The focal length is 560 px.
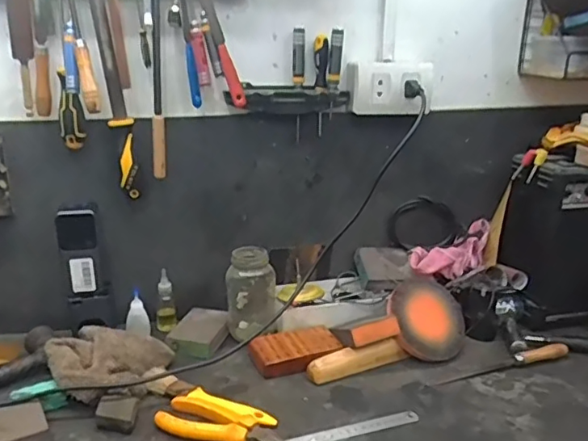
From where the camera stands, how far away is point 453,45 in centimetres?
88.6

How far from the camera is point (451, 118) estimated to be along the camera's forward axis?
91.0 cm

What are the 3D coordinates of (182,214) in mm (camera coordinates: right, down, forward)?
(-168, -9, 841)

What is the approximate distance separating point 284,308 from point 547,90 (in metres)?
0.527

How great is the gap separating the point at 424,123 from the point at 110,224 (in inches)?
20.53

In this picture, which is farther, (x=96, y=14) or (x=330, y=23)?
(x=330, y=23)

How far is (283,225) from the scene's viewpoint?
88.8 cm

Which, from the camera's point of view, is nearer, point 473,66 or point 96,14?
point 96,14

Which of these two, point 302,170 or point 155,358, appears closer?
point 155,358

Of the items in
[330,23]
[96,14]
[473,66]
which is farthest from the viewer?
[473,66]

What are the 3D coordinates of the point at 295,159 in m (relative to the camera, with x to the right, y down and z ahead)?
(0.002, -0.094, 0.863)

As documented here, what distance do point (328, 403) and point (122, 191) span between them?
16.26 inches

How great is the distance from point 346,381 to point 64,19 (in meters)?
0.604

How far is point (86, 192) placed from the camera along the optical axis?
80.5 centimetres

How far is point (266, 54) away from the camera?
831 mm

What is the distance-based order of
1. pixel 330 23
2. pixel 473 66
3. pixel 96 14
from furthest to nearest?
pixel 473 66 > pixel 330 23 > pixel 96 14

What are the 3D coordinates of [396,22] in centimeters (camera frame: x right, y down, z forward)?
(15.5, -29.9, 84.1)

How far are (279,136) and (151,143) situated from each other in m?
0.189

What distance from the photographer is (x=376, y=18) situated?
0.842 m

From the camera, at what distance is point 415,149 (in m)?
0.945

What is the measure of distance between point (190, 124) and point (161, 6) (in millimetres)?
164

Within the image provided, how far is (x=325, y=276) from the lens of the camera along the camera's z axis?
3.043 ft

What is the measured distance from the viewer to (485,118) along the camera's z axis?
0.914 m
